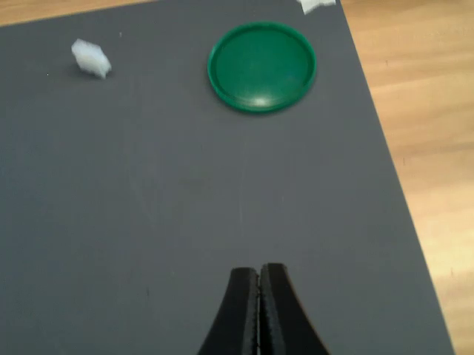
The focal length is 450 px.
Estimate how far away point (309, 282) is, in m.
0.30
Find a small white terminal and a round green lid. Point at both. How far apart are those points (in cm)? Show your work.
Small white terminal: pixel (91, 58), depth: about 36.6 cm
Round green lid: pixel (261, 65), depth: about 37.3 cm
Gap across the image: about 13.7 cm
Depth gap = 37.3 - 36.6 = 0.7 cm
Total distance = sqrt(gap across the image^2 + depth gap^2) = sqrt(13.7^2 + 0.7^2) = 13.7 cm
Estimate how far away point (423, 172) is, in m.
0.33
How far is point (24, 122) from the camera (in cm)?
36.7
